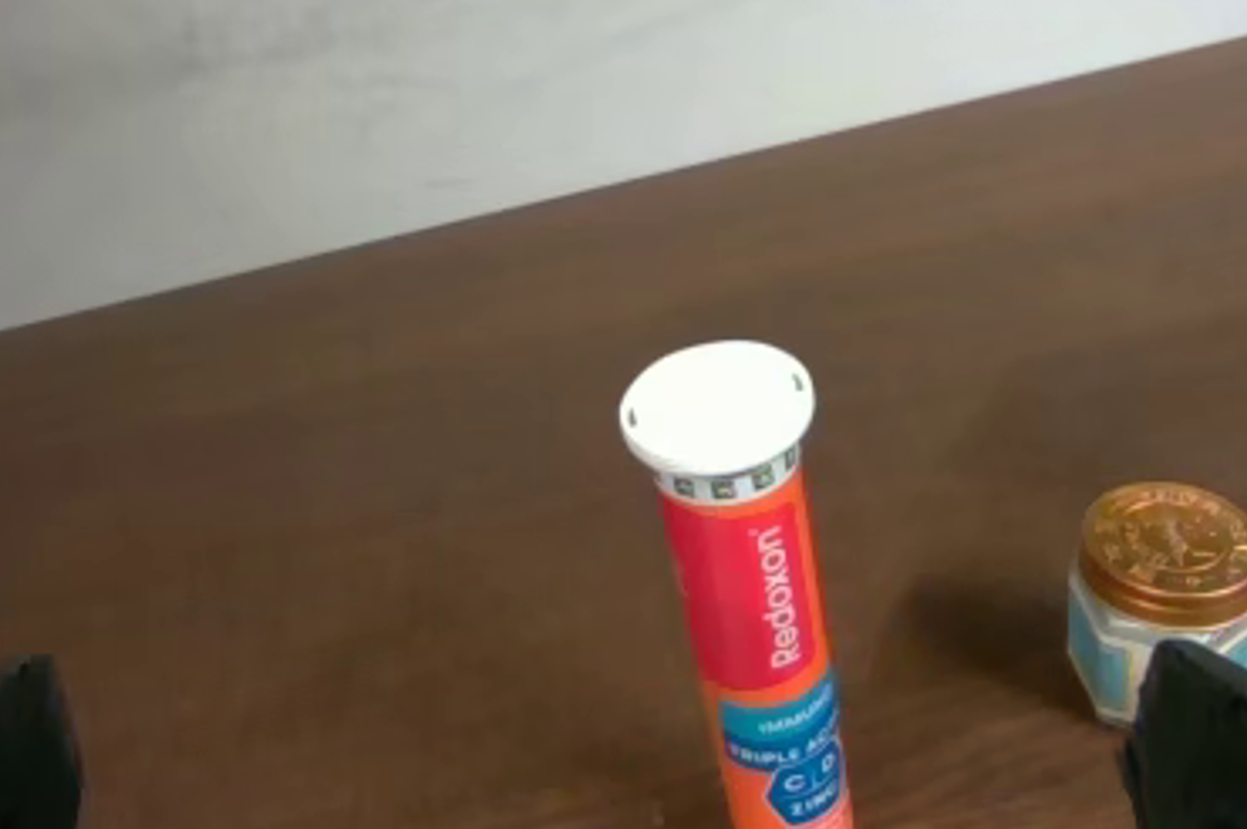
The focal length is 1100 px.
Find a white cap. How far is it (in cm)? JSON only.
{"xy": [719, 402], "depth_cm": 18.3}
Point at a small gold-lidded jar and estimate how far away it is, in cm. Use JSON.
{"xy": [1167, 581], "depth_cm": 24.0}
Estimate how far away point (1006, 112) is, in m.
0.602
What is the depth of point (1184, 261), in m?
0.442
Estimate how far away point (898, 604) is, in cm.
32.0
